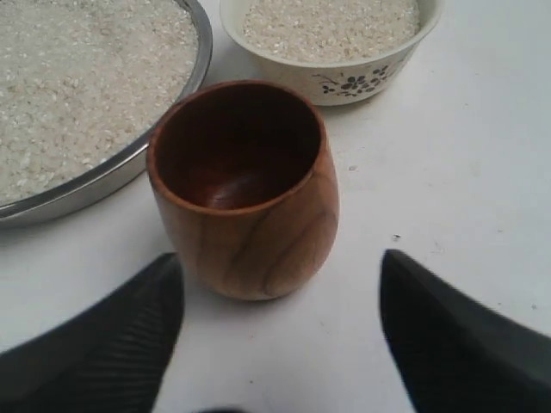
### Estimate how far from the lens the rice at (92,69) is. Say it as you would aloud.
Ten inches.

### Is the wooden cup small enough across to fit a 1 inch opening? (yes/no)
No.

